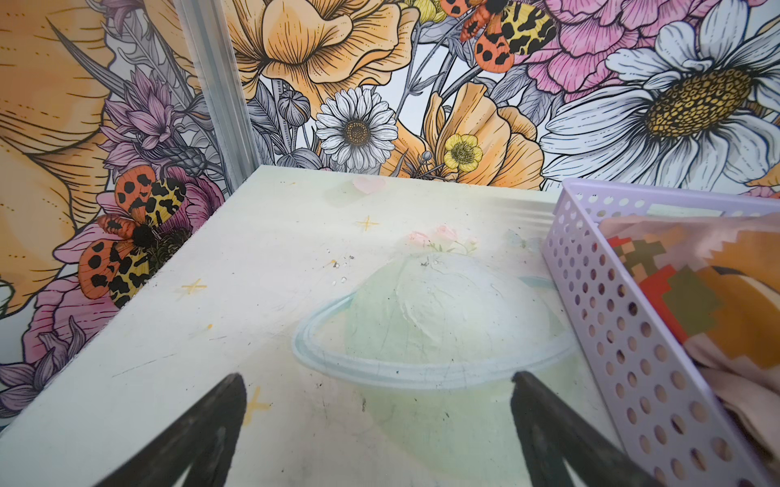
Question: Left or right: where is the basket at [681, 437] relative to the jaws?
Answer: right

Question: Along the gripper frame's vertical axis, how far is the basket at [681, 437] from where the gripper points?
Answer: down by 2.4 inches

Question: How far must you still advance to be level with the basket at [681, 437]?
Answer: about 0.7 inches

